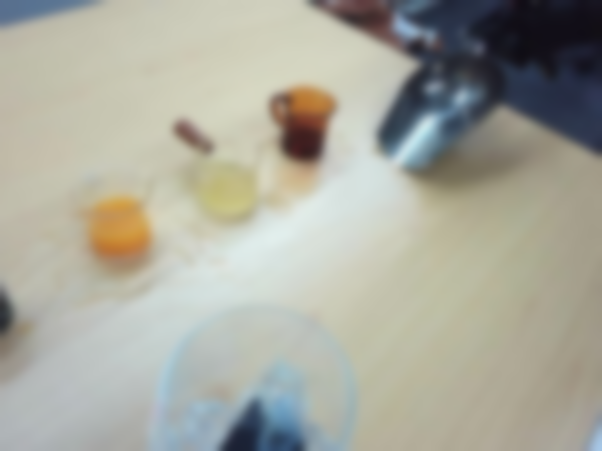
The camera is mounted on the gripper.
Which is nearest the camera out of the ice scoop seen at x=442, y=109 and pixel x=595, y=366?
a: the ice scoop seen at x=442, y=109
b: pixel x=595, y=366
b: pixel x=595, y=366

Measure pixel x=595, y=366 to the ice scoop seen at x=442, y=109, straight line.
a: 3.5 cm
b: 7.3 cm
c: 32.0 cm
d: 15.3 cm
c: 32.0 cm

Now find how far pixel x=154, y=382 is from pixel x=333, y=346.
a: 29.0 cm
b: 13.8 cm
b: 13.8 cm

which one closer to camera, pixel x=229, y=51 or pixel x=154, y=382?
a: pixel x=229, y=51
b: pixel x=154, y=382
b: pixel x=154, y=382

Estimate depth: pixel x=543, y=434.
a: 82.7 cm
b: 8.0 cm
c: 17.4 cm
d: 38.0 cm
d: 38.0 cm

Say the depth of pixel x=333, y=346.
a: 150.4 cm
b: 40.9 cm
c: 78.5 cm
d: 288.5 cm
b: 40.9 cm

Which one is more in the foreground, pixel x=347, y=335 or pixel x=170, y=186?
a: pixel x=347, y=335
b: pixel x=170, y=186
a: pixel x=347, y=335

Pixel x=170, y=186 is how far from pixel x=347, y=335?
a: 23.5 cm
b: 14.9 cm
a: 23.5 cm

